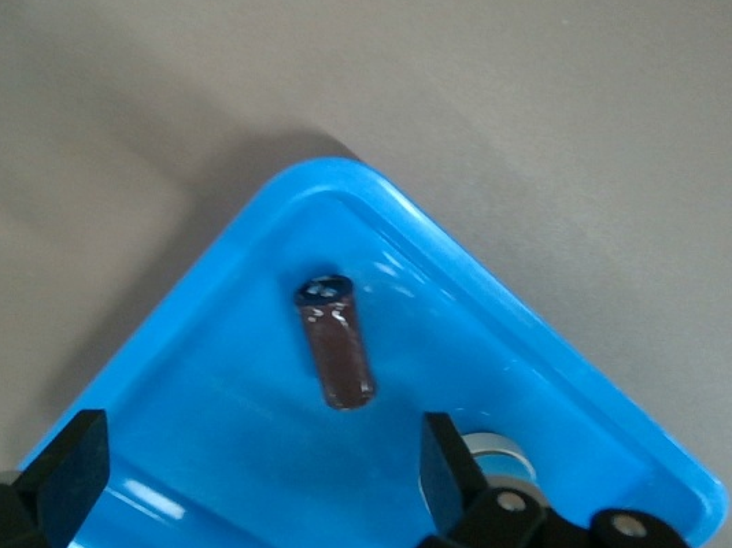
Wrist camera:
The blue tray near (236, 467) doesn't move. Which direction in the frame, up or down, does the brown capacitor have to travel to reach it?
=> down
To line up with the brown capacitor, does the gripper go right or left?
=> right
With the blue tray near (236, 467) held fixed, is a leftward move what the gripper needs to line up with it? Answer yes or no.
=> yes
